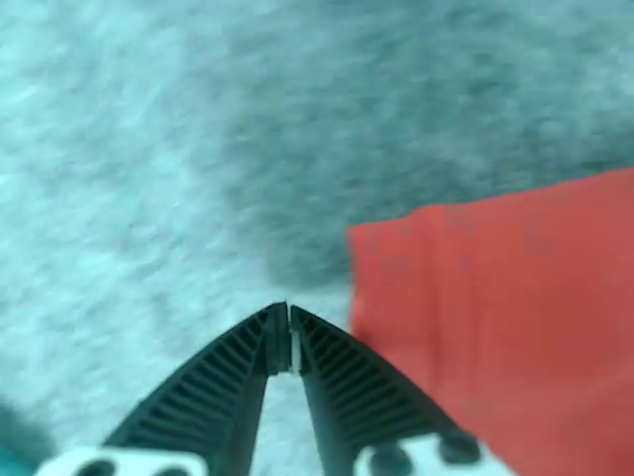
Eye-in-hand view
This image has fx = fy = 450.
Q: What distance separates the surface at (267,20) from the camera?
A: Its depth is about 11.4 cm.
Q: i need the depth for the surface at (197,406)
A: Approximately 9.0 cm.
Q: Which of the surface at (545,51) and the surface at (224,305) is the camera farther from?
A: The surface at (224,305), by depth.
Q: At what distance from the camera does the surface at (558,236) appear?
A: About 12.8 cm.
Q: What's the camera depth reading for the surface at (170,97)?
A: That's 12.0 cm.
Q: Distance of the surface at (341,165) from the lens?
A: Depth: 12.4 cm.
